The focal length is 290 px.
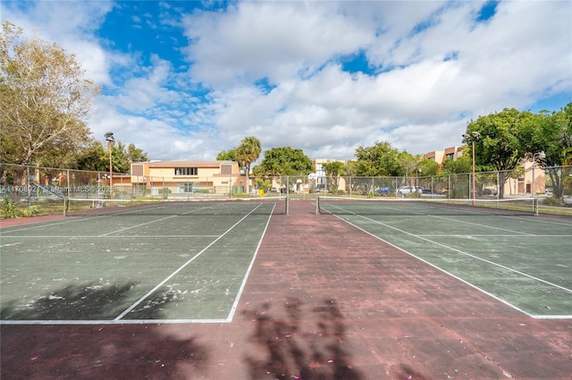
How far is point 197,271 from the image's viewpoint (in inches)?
252

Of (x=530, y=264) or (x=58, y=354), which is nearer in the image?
(x=58, y=354)

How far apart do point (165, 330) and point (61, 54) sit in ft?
96.3

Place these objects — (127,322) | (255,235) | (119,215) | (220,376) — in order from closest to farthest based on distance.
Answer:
(220,376) < (127,322) < (255,235) < (119,215)

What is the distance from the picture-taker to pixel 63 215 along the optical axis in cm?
1850

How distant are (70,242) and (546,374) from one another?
474 inches

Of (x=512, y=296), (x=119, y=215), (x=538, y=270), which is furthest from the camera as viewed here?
(x=119, y=215)

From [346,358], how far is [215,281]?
3.28 m

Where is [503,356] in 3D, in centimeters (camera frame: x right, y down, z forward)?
(245, 187, 323)

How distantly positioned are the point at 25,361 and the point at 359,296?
14.8 ft

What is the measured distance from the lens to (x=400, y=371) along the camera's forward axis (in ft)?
9.77

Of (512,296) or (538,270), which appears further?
(538,270)

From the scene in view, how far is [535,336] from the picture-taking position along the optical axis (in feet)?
12.0

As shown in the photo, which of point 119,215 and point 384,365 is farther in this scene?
point 119,215

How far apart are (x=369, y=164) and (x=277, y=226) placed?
41.5 metres

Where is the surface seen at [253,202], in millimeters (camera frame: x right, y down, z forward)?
(-4030, 1546, 35562)

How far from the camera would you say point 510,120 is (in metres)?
31.2

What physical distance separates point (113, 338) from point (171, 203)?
31775 mm

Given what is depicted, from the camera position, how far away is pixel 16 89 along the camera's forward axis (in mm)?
22516

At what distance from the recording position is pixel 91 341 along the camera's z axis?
11.7 ft

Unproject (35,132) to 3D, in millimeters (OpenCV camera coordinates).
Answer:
(-20426, -4661, 23453)

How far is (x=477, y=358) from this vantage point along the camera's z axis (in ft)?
10.5

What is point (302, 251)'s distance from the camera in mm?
8328
